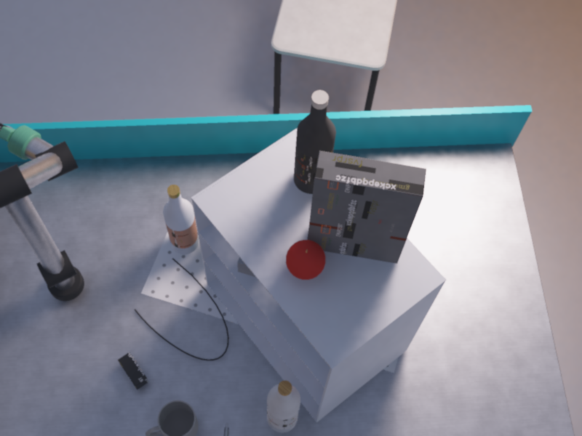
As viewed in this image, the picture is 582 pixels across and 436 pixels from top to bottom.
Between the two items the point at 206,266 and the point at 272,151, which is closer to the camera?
the point at 272,151

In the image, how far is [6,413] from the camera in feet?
6.351

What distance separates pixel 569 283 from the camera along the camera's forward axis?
3078 mm

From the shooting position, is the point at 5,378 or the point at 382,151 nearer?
the point at 5,378

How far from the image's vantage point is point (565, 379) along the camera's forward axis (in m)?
2.907

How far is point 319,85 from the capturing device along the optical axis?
345.6 cm

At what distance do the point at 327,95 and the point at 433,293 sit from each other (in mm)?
479

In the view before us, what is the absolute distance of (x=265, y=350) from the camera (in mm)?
2019

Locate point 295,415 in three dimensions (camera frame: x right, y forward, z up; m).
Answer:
(0.011, 1.816, -0.456)

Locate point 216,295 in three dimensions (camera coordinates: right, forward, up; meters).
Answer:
(-0.198, 2.084, -0.205)

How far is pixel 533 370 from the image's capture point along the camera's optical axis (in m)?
2.024

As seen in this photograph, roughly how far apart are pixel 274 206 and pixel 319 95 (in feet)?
1.047

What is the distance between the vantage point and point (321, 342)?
1.524m

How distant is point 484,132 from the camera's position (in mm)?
2264

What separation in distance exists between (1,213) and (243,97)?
4.819 feet

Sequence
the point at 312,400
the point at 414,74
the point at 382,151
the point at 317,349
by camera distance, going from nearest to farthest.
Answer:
the point at 317,349, the point at 312,400, the point at 382,151, the point at 414,74

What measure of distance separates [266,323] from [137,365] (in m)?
0.353
